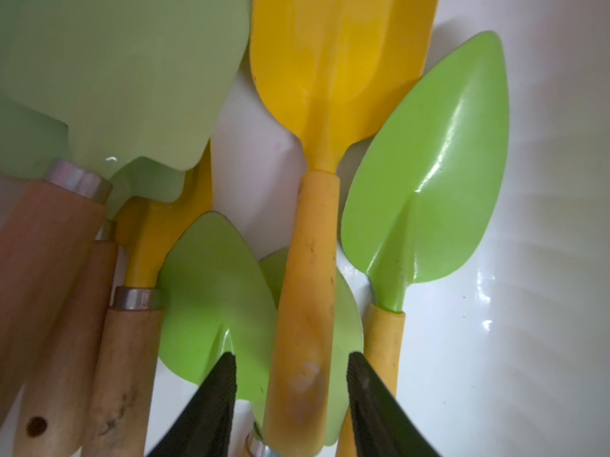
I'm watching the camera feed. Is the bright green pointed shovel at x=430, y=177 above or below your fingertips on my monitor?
Above
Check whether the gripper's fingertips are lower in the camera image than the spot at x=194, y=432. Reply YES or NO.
NO
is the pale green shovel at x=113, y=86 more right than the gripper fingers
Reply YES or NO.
NO
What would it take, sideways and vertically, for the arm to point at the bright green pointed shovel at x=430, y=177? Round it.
Right: 2 in, up: 2 in
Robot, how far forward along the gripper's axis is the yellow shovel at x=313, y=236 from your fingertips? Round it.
1 in
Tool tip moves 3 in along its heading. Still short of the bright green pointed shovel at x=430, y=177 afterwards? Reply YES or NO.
NO
